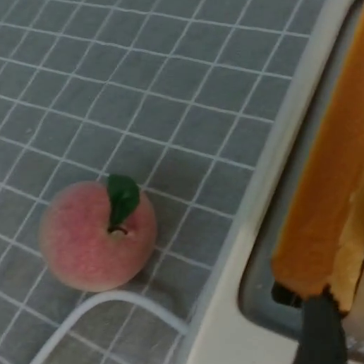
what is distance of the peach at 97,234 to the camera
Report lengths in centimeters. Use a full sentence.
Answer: The distance between the lens and the peach at 97,234 is 42.8 cm.
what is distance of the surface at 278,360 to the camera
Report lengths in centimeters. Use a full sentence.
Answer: The distance between the lens and the surface at 278,360 is 21.0 cm.
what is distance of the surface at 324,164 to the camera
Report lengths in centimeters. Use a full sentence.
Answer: The distance between the lens and the surface at 324,164 is 17.7 cm.
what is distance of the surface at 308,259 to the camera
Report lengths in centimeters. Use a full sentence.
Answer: The distance between the lens and the surface at 308,259 is 16.8 cm.
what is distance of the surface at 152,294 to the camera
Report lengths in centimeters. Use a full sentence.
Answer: The distance between the lens and the surface at 152,294 is 45.4 cm.
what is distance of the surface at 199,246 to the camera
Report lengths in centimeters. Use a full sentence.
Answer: The distance between the lens and the surface at 199,246 is 45.5 cm.
